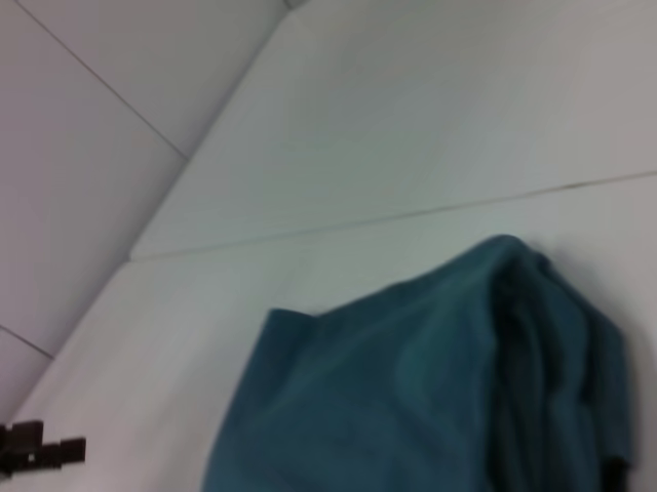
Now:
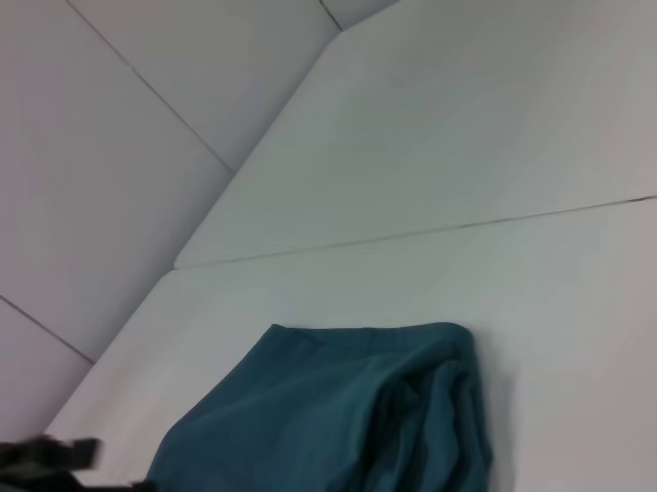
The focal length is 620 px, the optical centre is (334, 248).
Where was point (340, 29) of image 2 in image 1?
[290, 8]
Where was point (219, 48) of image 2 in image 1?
[166, 33]
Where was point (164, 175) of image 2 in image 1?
[116, 165]
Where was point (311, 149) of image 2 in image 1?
[264, 135]
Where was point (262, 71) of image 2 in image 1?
[212, 55]
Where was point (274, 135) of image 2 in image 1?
[227, 121]
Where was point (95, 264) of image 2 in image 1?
[50, 259]
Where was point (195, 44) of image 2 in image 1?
[141, 30]
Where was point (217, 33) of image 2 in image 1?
[163, 17]
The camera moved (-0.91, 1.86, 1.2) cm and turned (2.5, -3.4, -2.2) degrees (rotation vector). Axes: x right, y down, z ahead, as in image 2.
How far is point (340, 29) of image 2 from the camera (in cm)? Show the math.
In image 1: (290, 8)
Lens distortion: small
Without the rotation = (290, 8) rotated by (-2.5, 3.4, 2.2) degrees = (336, 38)
Shift in y = 38 − 29 = 9 px, too small to triangulate
Estimated depth ≈ 123.3 cm
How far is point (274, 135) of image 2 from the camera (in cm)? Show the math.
In image 1: (227, 121)
Lens distortion: small
Without the rotation = (227, 121) rotated by (-2.5, 3.4, 2.2) degrees = (270, 147)
Shift in y = 147 − 135 = 12 px
Pixels from centre = 147 − 248 = -101 px
Depth = (focal length × move down − pixels from centre × move ahead) ÷ shift = (620 × 1.86 − (-101) × 1.2) ÷ 12 = (1153.2 − (-121.2)) ÷ 12 = 1274.4 ÷ 12 = 106.2 cm
